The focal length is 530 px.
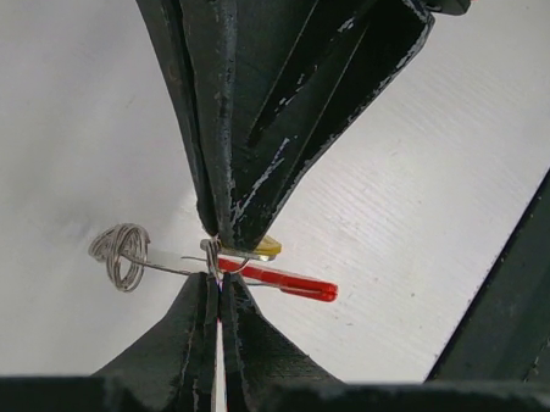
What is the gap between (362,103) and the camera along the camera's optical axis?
144 millimetres

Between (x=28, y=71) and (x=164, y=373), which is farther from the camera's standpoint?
(x=28, y=71)

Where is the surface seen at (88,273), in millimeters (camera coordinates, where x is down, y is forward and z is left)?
(42, 320, 116)

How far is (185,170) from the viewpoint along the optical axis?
0.334m

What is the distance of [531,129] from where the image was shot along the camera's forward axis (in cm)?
39.5

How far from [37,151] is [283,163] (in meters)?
0.220

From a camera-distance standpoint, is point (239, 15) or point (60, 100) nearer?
point (239, 15)

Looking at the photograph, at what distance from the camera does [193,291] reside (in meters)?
0.122

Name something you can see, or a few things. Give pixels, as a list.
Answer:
- thin wire keyring (211, 252)

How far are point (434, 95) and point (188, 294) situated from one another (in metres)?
0.302

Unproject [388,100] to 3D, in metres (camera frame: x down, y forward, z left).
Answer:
(-0.071, 0.368, -0.075)

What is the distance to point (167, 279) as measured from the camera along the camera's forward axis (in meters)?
0.332

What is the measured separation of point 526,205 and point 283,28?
1.056 ft

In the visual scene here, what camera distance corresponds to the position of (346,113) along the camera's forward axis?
0.476 ft

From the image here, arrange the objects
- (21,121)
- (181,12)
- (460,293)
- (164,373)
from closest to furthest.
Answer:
1. (164,373)
2. (181,12)
3. (21,121)
4. (460,293)

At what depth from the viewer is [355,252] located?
1.192 feet

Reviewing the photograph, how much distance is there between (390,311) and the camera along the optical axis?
0.370m

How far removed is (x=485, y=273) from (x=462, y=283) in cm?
1.9
